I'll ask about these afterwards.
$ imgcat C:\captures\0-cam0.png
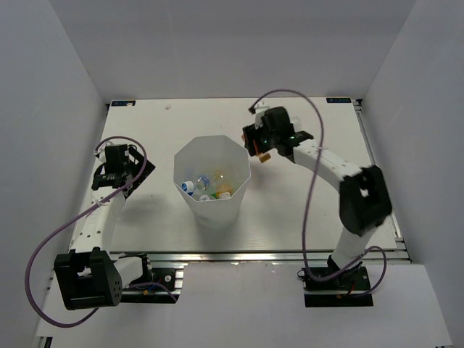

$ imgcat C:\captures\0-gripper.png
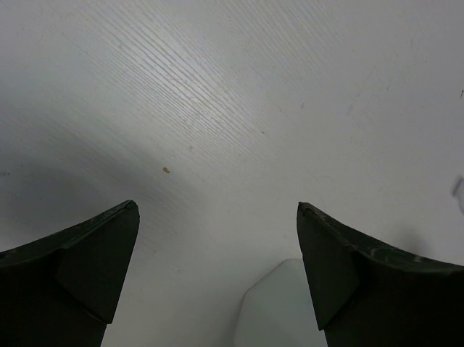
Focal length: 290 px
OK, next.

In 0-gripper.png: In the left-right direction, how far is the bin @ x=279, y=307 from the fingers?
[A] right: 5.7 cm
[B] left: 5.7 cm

A

